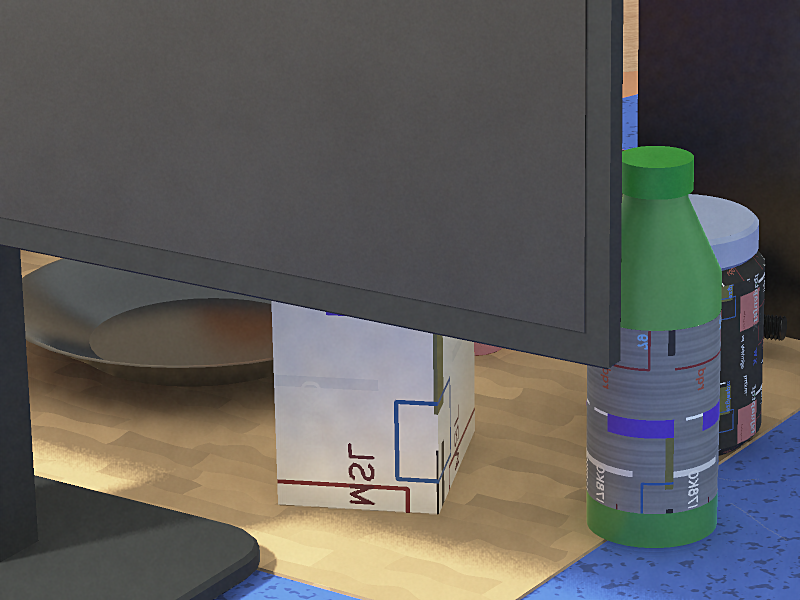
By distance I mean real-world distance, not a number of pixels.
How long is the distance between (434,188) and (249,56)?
8.3 cm

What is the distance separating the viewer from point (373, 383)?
1.242 meters

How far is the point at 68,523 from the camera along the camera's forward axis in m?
1.231

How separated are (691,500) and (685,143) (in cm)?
28.4

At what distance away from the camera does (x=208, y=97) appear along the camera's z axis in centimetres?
105.6

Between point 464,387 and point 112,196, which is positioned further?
point 464,387

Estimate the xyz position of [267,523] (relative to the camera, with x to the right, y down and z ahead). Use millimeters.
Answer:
(-55, 93, 1252)

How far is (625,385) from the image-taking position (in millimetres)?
1202

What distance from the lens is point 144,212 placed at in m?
1.087

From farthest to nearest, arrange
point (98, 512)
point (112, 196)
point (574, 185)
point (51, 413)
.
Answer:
point (51, 413)
point (98, 512)
point (112, 196)
point (574, 185)

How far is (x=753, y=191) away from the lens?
1.439m

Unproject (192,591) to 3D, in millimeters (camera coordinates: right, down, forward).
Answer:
(-80, 113, 1169)

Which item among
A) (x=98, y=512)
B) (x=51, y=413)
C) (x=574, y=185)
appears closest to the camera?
(x=574, y=185)

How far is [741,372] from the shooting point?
4.260 ft

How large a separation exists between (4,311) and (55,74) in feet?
0.398

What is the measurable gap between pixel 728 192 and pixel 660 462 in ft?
0.888

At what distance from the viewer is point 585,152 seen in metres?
0.978

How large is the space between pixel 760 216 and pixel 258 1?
46.8cm

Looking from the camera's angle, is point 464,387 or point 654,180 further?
point 464,387

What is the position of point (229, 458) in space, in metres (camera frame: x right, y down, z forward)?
(-0.074, 0.069, 1.319)

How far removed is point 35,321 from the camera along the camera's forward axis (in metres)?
1.440

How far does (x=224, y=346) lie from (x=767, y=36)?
295 millimetres
